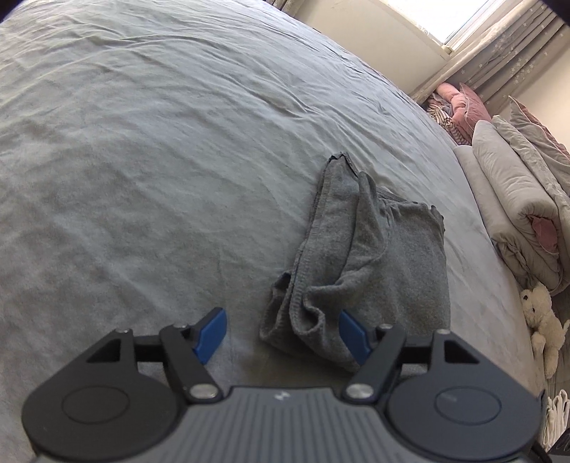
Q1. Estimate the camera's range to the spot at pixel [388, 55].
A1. 161.6 centimeters

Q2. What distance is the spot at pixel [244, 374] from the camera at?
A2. 14.2 centimeters

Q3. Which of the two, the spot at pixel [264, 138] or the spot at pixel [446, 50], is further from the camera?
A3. The spot at pixel [446, 50]

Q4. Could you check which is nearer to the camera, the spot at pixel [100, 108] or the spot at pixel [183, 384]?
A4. The spot at pixel [183, 384]

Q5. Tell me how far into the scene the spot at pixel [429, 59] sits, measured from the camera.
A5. 150.1 centimeters

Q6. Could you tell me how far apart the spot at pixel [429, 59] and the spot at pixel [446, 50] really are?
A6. 22.0 centimeters

